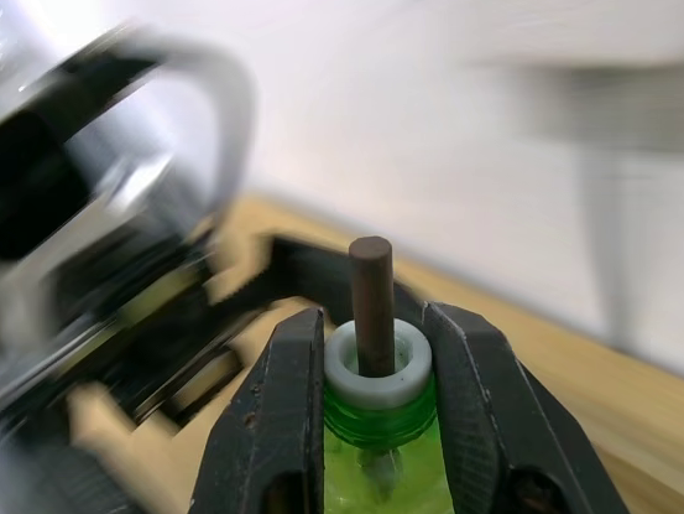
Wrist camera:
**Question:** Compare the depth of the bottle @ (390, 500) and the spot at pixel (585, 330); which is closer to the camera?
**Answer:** the bottle @ (390, 500)

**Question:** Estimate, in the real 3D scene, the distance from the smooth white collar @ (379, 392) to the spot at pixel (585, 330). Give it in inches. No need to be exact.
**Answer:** 10 in

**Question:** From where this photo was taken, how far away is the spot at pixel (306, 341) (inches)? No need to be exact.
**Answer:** 3 in

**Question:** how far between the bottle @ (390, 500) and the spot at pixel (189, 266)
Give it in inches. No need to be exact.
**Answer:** 3 in

